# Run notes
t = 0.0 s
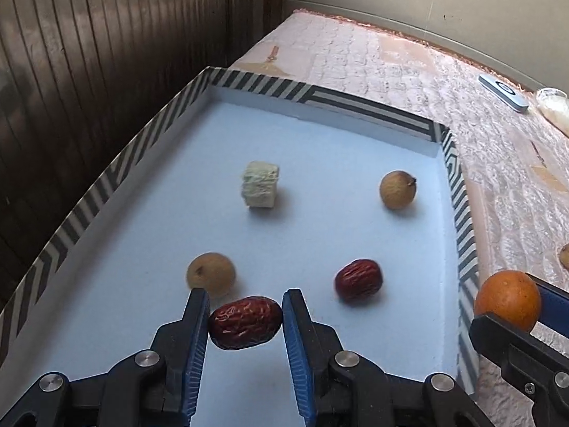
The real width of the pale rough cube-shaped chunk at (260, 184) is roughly 2.1 cm.
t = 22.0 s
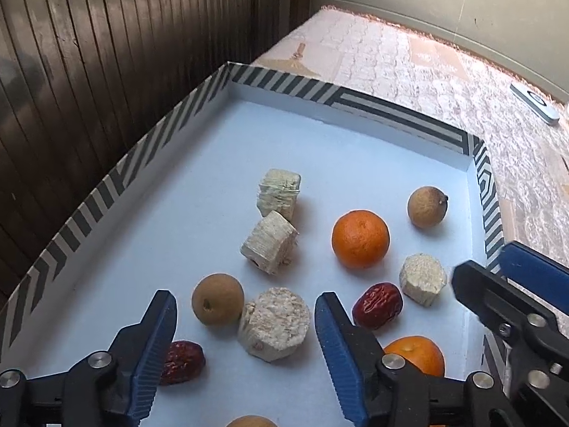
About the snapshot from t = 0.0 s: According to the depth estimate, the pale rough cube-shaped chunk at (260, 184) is 18.7 cm from the camera.
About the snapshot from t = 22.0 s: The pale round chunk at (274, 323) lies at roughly 13.2 cm from the camera.
